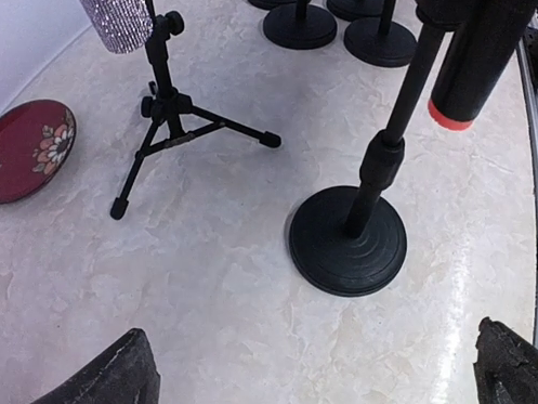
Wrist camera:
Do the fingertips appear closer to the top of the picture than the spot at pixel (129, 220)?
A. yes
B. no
B. no
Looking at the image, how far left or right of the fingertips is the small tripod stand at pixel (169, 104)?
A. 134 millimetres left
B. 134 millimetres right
A. 134 millimetres left
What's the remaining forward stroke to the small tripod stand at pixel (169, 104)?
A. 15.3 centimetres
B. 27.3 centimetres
B. 27.3 centimetres
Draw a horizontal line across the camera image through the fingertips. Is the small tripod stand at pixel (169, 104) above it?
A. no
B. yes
B. yes
